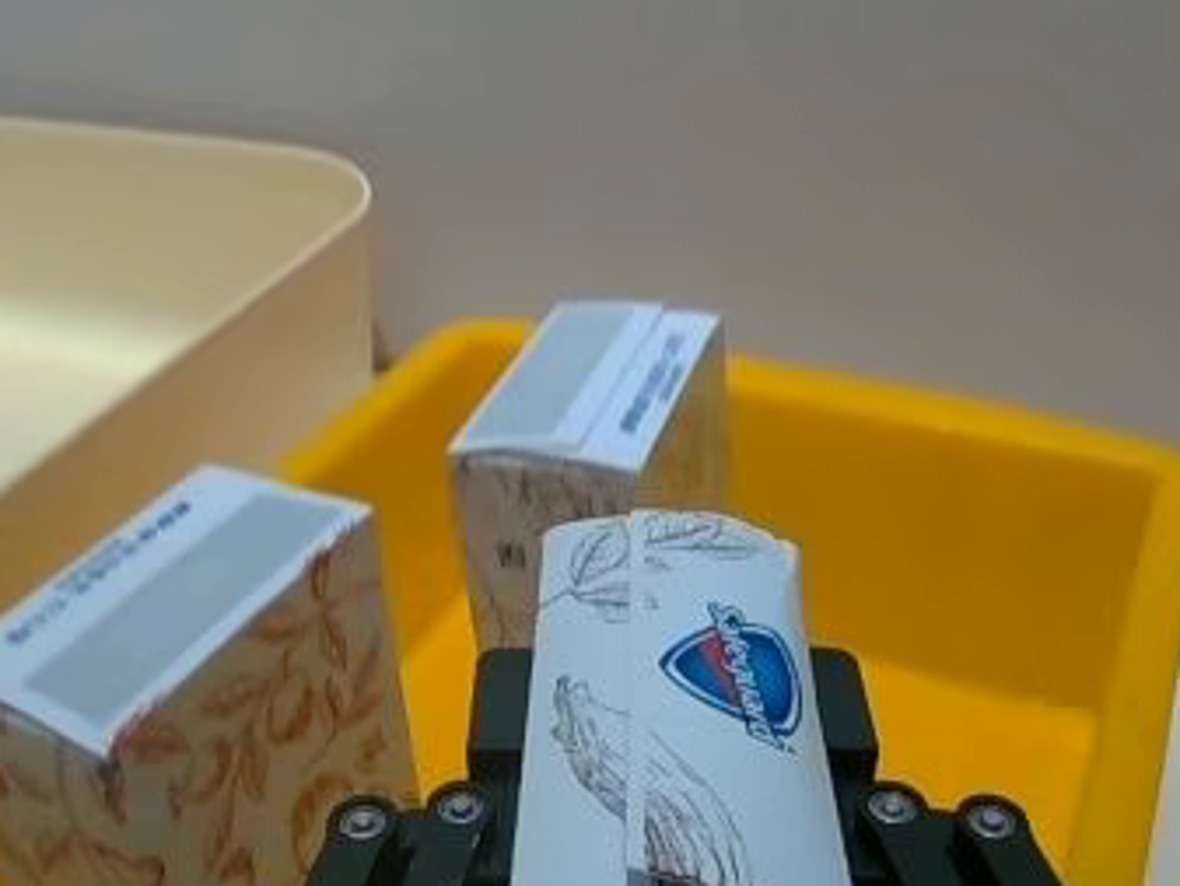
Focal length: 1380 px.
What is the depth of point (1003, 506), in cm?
29.9
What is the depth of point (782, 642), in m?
0.158
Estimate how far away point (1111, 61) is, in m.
0.346
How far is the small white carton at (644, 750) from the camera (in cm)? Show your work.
Real size ~ 3.2 cm
Edges: (527, 754), (821, 744)
Size in pixels = sqrt((821 - 527)**2 + (754 - 744)**2) = 294 px
Depth = focal length * real size / size in pixels = 1380 * 3.2 / 294 = 15.0 cm
